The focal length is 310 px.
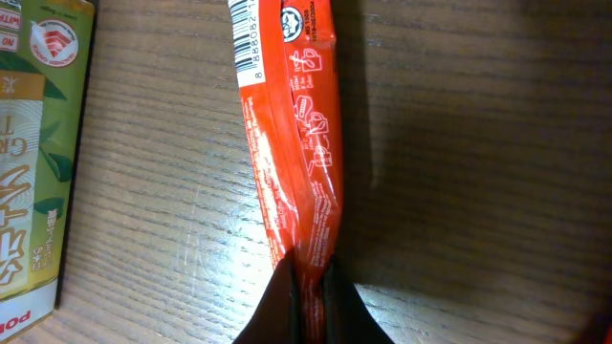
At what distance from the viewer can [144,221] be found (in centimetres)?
11.8

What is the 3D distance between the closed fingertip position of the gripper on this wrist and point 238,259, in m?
0.027

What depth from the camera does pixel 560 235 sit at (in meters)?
0.082

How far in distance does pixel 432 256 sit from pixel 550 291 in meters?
0.032

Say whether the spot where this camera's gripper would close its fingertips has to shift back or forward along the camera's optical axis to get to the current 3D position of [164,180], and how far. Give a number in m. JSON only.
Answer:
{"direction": "forward", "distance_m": 0.017}

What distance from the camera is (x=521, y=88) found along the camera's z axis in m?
0.079

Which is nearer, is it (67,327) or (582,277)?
(582,277)

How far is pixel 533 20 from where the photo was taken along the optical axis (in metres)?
0.076

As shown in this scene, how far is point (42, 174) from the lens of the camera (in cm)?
11.0

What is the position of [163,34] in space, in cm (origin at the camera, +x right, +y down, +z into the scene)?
(-4.7, -4.6, 10.3)

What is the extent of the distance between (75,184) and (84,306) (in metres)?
0.054

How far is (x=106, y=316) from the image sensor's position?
131 mm

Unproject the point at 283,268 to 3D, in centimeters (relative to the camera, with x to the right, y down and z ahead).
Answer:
(-0.5, 2.7, 8.5)

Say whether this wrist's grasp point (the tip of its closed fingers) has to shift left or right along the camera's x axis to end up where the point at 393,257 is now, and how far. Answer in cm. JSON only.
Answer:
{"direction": "right", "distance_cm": 2.8}

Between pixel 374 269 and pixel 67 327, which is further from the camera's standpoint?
pixel 67 327

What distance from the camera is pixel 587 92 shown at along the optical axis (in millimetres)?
76

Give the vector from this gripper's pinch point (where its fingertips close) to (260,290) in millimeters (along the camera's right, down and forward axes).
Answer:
(-15, 7, 14)

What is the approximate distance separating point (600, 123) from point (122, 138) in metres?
0.145

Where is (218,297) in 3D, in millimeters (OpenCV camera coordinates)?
(-31, 47, 114)

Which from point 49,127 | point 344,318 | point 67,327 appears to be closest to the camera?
point 344,318

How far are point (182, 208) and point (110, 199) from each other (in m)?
0.033

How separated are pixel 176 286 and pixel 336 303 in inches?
3.08

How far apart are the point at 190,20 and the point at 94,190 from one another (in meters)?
0.076

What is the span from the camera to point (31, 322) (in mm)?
126

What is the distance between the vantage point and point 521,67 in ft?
0.258

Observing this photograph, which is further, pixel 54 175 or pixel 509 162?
pixel 54 175

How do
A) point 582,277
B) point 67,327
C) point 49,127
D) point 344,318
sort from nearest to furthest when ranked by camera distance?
point 344,318 < point 582,277 < point 49,127 < point 67,327
